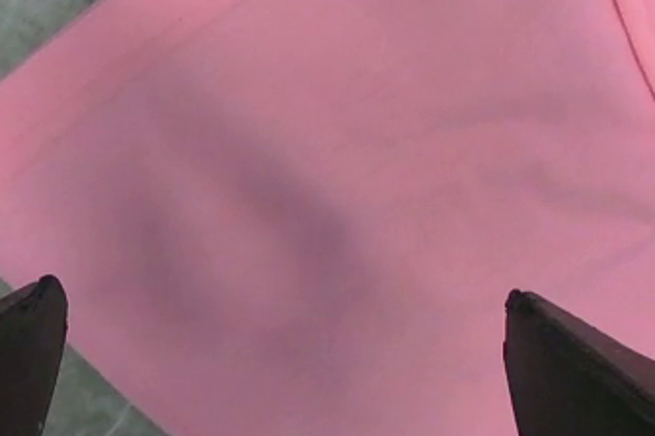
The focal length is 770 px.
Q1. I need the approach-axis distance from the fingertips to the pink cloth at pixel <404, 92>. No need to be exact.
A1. 10 cm

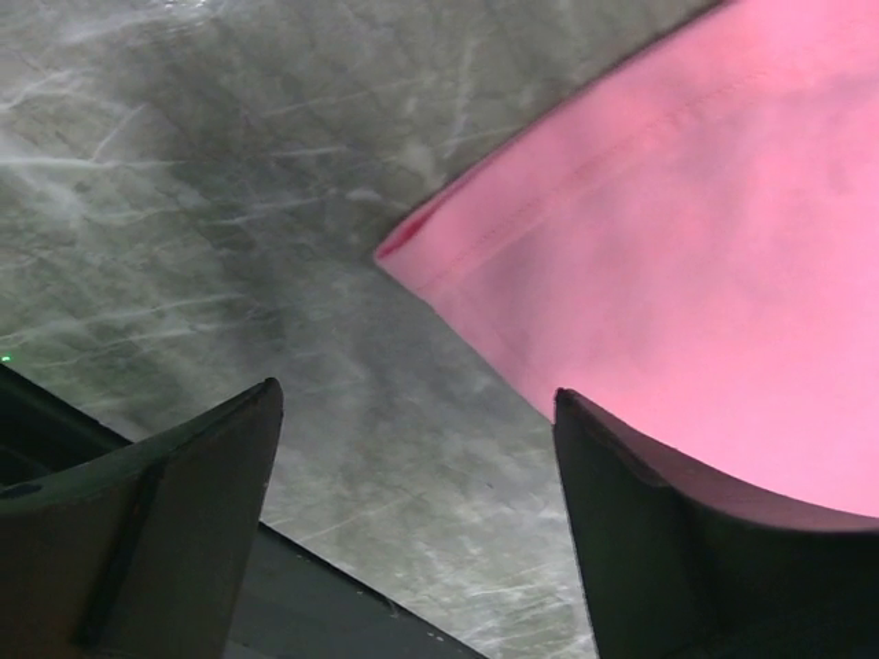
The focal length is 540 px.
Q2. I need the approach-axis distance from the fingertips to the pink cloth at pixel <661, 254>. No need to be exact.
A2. 4 cm

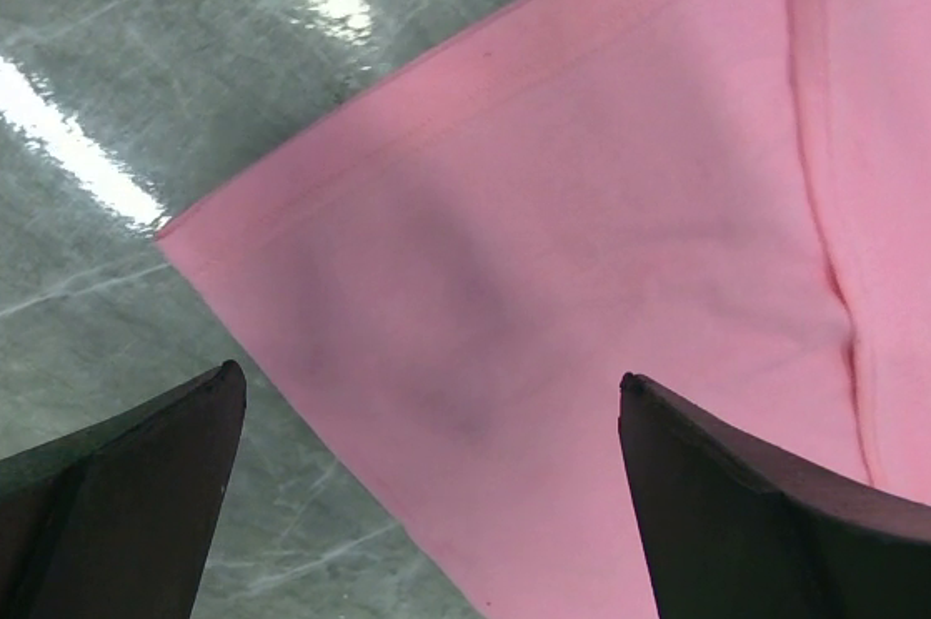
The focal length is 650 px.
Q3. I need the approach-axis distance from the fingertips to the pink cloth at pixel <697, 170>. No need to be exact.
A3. 11 cm

